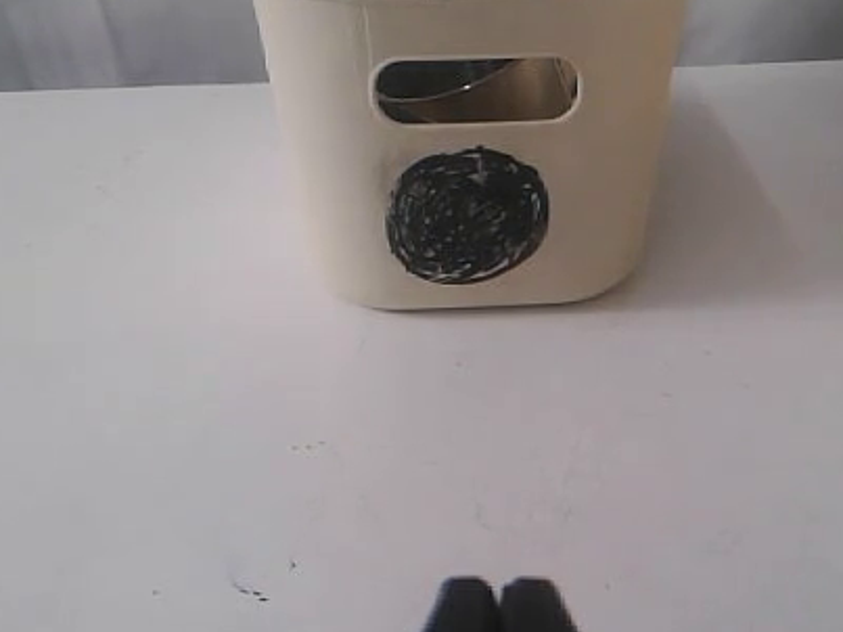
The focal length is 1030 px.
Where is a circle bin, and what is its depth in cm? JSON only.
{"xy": [503, 204], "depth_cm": 41.7}
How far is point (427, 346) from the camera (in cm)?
44.1
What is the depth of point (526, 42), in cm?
37.3
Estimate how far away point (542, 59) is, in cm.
41.7
